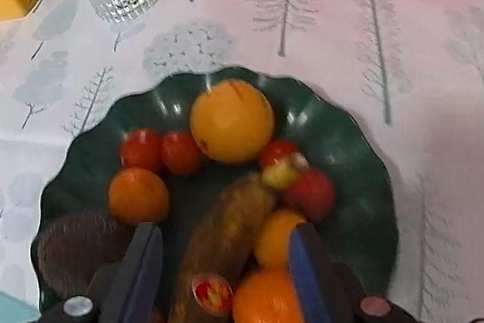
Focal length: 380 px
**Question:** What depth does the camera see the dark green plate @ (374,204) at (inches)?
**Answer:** approx. 8.4in

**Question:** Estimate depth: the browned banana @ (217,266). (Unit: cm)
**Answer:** approx. 19.7cm

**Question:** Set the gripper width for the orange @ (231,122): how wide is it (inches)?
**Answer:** approx. 2.1in

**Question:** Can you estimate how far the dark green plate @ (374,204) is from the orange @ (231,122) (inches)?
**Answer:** approx. 3.9in

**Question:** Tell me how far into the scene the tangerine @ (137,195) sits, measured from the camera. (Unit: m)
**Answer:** approx. 0.231m

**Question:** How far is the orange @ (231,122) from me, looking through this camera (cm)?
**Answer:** approx. 23.3cm

